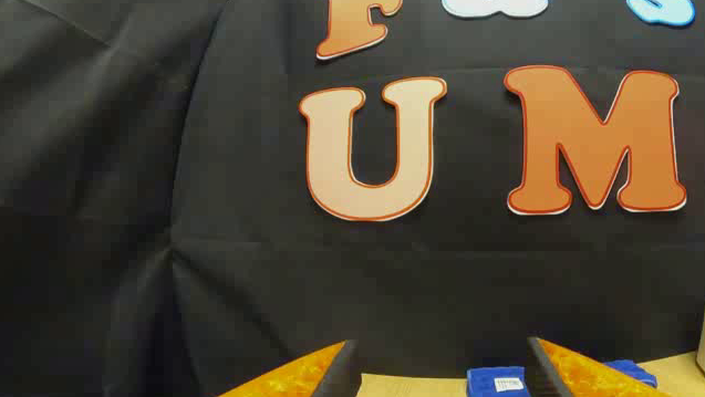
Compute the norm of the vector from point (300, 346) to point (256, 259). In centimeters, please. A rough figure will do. 23 centimeters
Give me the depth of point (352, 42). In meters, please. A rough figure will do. 0.71 meters
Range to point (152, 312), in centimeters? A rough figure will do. 67 centimeters
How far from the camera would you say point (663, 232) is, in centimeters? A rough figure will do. 46 centimeters
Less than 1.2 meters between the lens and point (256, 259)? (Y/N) Y
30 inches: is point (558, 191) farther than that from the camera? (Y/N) N
